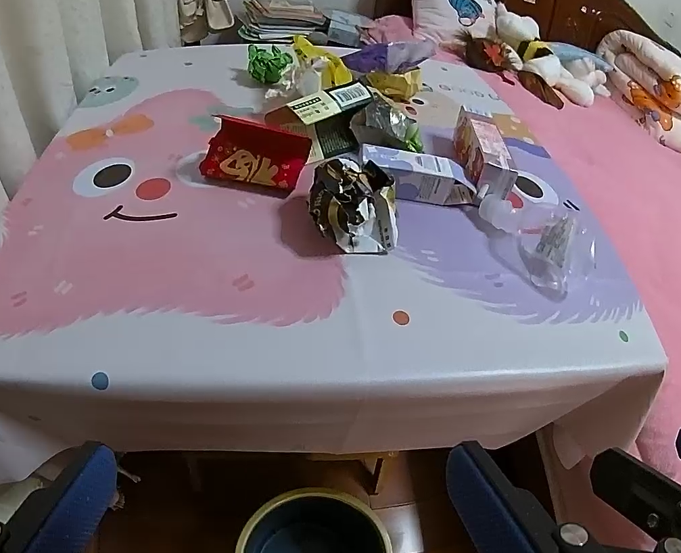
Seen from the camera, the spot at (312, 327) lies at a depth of 28 cm.
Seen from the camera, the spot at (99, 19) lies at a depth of 50 cm.
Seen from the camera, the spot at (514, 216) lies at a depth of 41 cm.
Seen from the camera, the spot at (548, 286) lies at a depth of 35 cm.
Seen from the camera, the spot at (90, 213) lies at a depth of 33 cm.
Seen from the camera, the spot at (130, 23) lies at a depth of 60 cm.
